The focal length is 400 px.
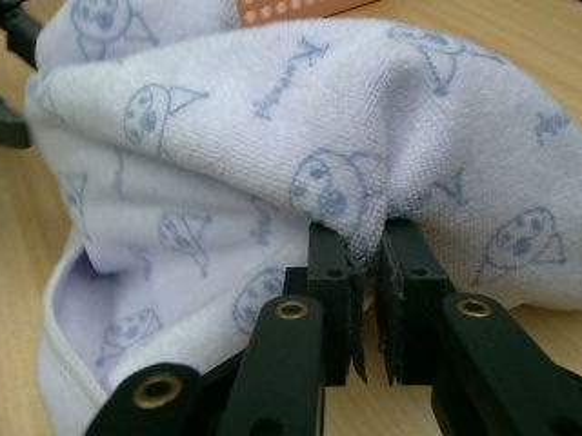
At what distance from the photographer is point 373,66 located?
0.304 ft

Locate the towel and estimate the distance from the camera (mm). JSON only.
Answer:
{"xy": [324, 164], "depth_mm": 94}

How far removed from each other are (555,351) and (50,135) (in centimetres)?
23.4

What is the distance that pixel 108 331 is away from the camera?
0.17 meters

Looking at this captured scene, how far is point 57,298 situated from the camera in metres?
0.17

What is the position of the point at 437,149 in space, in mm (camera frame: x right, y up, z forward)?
(37, 17, 97)

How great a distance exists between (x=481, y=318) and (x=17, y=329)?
205 mm

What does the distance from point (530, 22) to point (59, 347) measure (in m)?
0.44

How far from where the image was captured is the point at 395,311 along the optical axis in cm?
7.7

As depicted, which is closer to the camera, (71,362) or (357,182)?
(357,182)

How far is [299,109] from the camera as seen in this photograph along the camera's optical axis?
99mm

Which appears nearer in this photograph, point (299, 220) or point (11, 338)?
point (299, 220)

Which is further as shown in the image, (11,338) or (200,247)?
(11,338)

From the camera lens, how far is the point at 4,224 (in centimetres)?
23.4

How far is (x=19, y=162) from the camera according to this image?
267mm

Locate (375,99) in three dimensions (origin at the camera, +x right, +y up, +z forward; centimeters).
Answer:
(2.0, 2.8, 9.2)

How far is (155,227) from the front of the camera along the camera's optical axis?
15.1cm

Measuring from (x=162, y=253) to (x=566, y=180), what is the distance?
143mm
